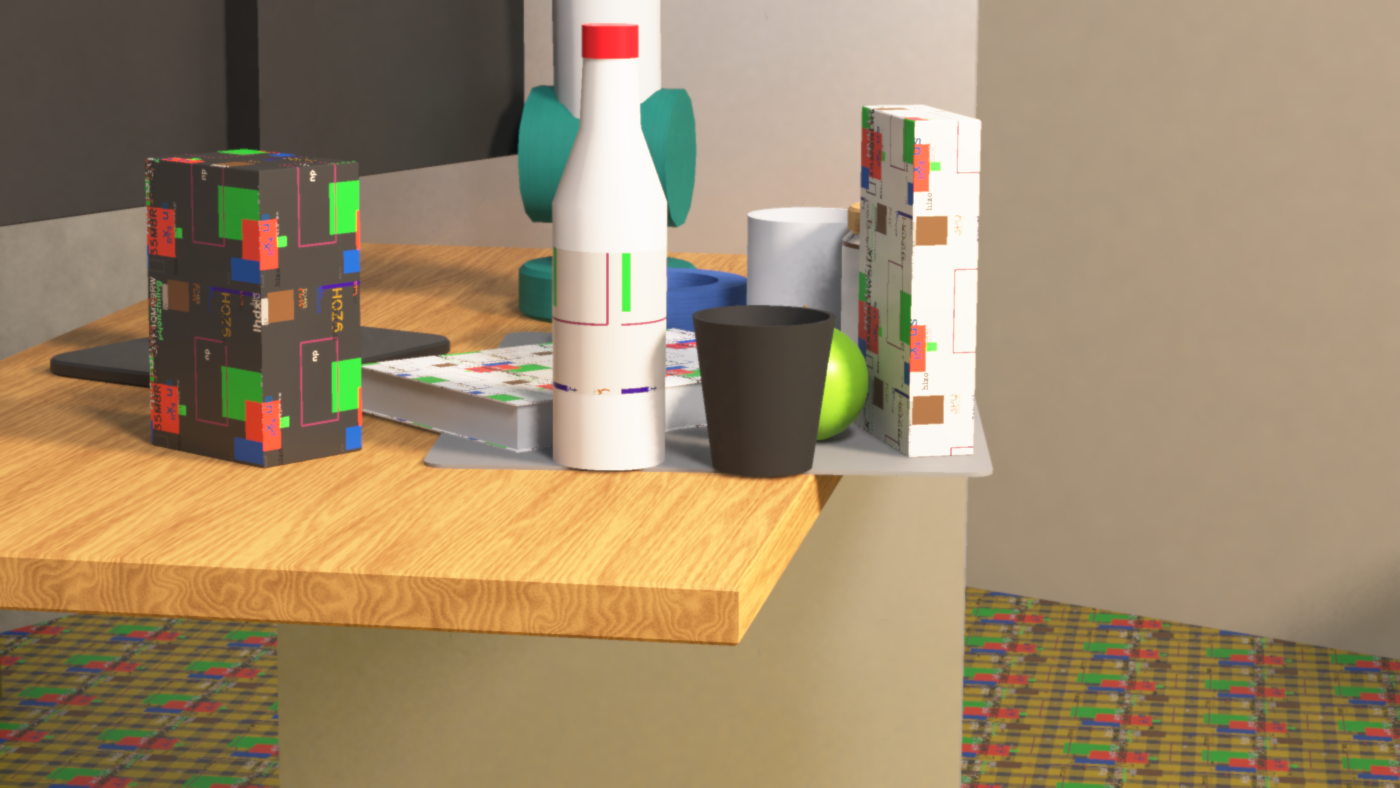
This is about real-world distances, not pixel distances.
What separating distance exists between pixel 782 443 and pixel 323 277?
0.858ft

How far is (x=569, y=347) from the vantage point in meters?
1.659

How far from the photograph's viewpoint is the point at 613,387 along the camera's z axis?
1.655 metres

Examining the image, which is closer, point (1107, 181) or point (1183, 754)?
point (1183, 754)

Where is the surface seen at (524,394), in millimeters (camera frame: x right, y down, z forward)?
(-96, 0, 1732)

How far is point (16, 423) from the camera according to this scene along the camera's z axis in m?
1.792

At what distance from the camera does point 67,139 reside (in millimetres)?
1834

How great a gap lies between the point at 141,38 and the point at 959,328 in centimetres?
53.4

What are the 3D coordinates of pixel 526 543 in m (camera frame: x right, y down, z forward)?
(-0.082, 0.071, 1.500)

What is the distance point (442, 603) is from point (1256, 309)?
330.6cm

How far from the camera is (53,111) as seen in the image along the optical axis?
182.2 centimetres

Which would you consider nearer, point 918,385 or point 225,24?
point 918,385

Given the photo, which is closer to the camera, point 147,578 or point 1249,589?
point 147,578

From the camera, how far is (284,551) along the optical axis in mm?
1479

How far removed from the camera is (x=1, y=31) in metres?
1.780

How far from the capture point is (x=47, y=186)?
182.4cm

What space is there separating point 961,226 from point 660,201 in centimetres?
16.3
